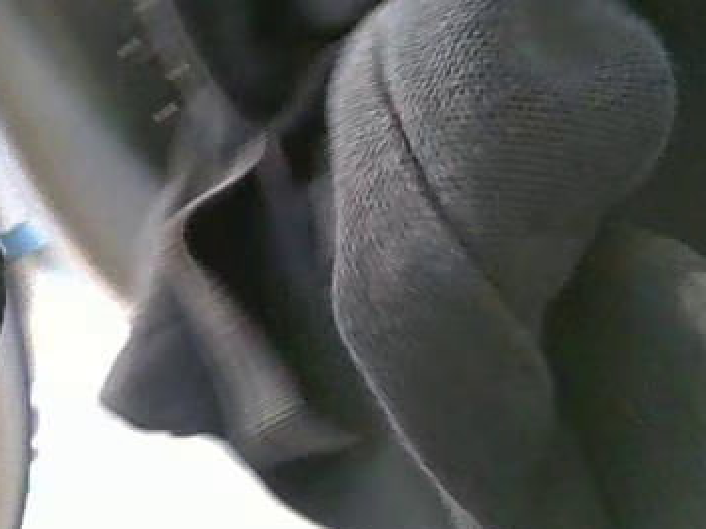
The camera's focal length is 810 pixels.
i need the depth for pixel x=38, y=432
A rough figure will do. 38 cm
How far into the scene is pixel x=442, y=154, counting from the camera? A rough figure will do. 7 cm
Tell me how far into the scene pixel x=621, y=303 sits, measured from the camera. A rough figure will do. 8 cm
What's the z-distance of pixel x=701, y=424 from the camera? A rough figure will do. 7 cm
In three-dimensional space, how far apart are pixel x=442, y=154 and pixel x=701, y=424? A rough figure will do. 3 cm
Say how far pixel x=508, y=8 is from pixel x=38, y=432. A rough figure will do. 37 cm
